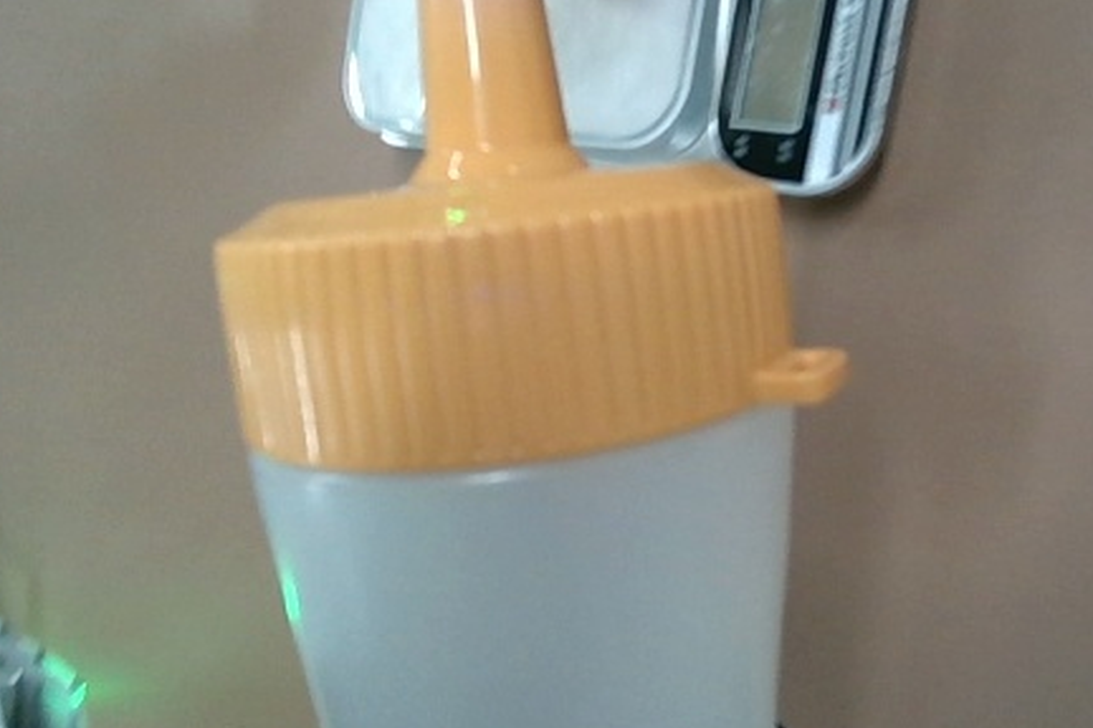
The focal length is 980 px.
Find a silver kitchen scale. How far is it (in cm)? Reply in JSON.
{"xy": [745, 46], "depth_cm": 28.4}
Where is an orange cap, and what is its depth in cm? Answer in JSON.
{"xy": [524, 307], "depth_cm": 7.0}
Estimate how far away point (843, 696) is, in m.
0.290
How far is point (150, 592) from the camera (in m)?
0.471
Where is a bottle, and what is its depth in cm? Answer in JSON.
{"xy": [519, 370], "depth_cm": 7.1}
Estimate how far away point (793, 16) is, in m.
0.278
